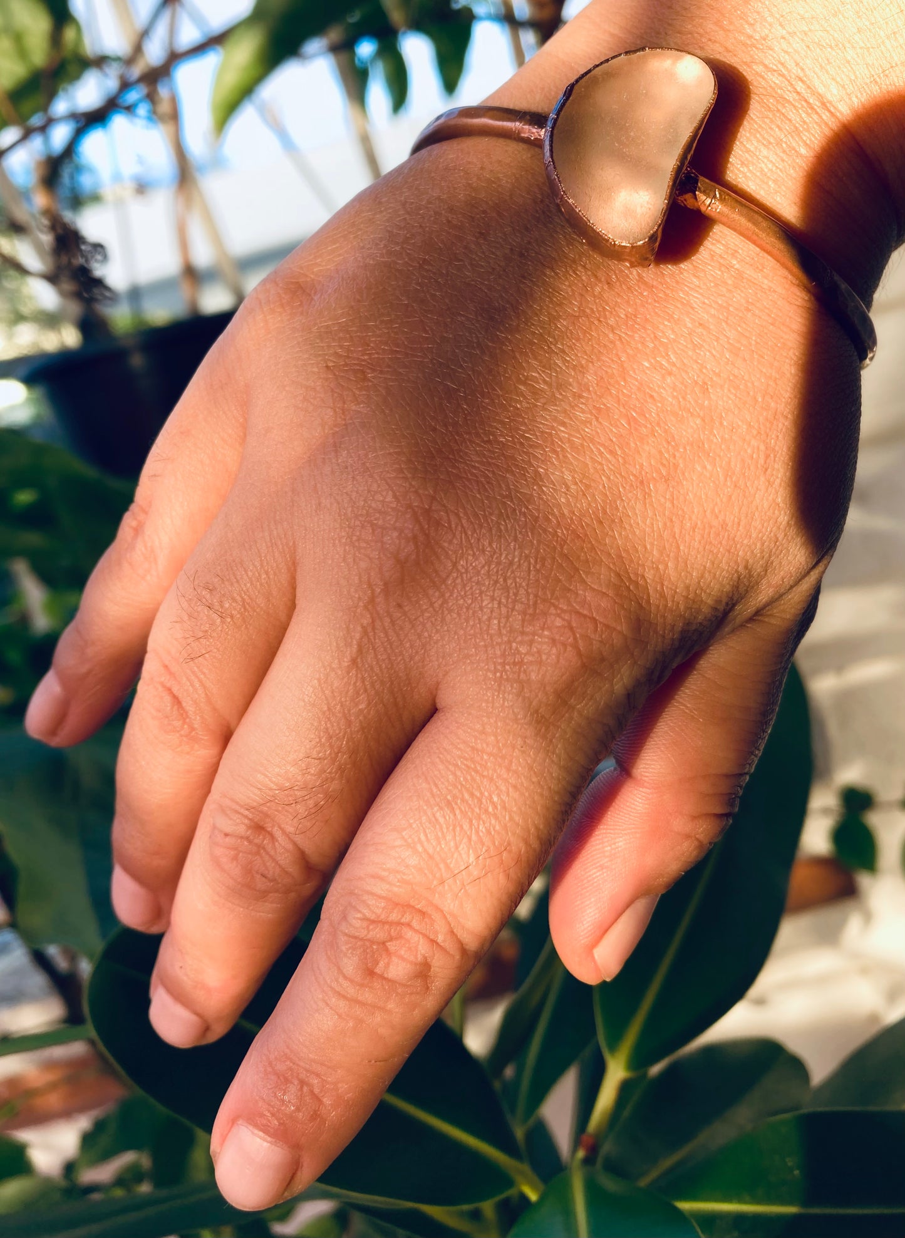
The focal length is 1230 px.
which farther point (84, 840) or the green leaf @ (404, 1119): Point (84, 840)
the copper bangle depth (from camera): 168 millimeters
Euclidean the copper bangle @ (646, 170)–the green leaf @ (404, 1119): 148 millimeters
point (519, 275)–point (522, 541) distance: 41 millimeters
